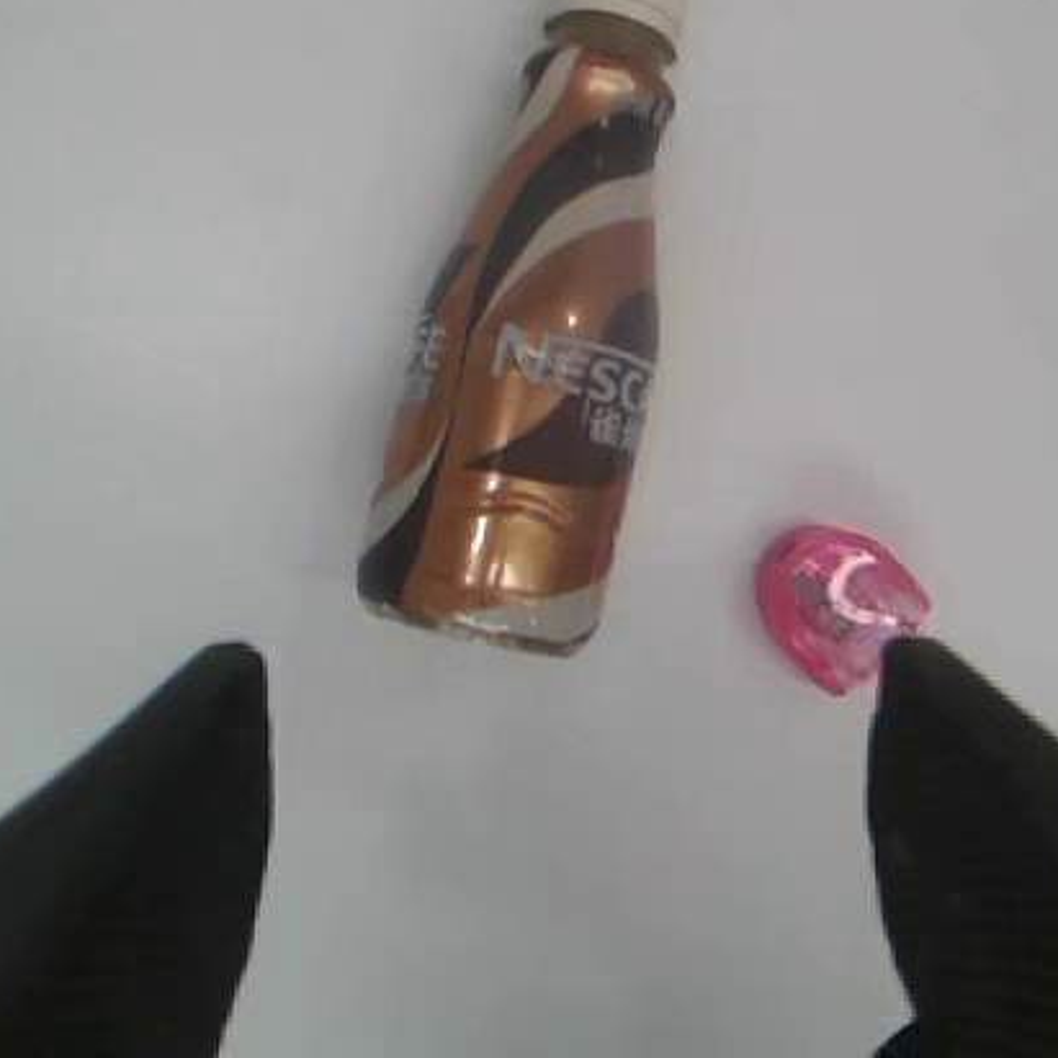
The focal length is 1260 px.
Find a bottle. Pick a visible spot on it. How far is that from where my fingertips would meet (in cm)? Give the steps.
Where the fingertips would meet: pixel (574, 730), depth ~ 12.0 cm
Bottle: pixel (536, 400), depth ~ 27.0 cm
Ahead = object depth - fingertip depth = 27.0 - 12.0 = 15.0 cm
Right of the fingertips ~ -0.5 cm
Down from the fingertips ~ -3.1 cm
Distance = sqrt(ahead**2 + right**2 + down**2) = sqrt(15.0**2 + (-0.5)**2 + (-3.1)**2) = 15.3 cm
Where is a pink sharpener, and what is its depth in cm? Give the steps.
Location: (840, 603)
Edge pixels: (783, 650), (886, 546)
Size in pixels = sqrt((886 - 783)**2 + (650 - 546)**2) = 146 px
Actual size ~ 3.7 cm
Distance = focal length * actual size / size in pixels = 1260 * 3.7 / 146 = 31.9 cm
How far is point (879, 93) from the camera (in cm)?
34.1
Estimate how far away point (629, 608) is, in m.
0.330
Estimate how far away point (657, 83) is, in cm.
29.4
